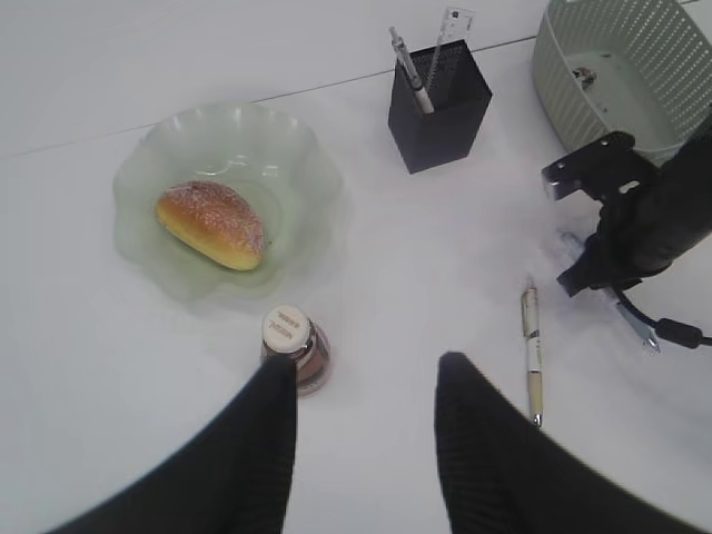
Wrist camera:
Question: tcp to the white cap along the approach axis, how far
Answer: The white cap lies ahead of the gripper tips, along the gripper axis, by 22.4 cm.

Question: Tell me the gap between the fingertips and the oval golden-brown bread.
Answer: Straight-line range from the fingertips to the oval golden-brown bread: 41.9 cm.

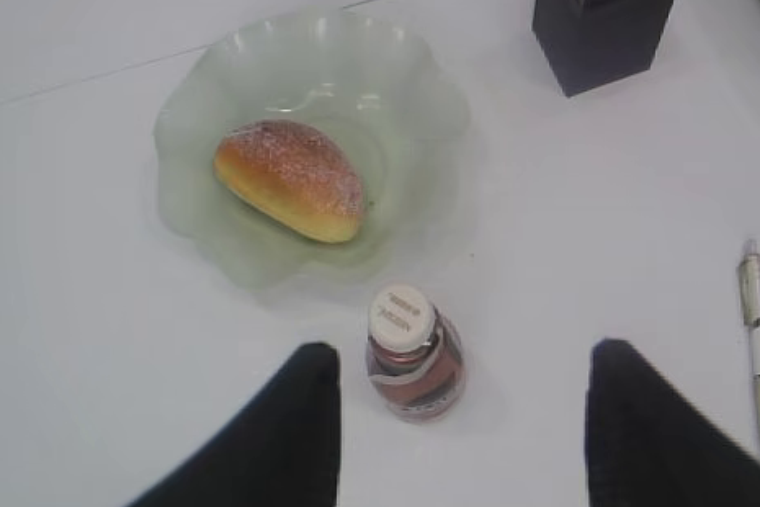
Question: tcp to the white cap at pixel 402,316 along the approach axis, how far
Answer: The white cap at pixel 402,316 lies ahead of the gripper tips, along the gripper axis, by 23.6 cm.

Question: Tell me the gap between the fingertips and the oval golden-brown bread.
Answer: Straight-line range from the fingertips to the oval golden-brown bread: 43.0 cm.

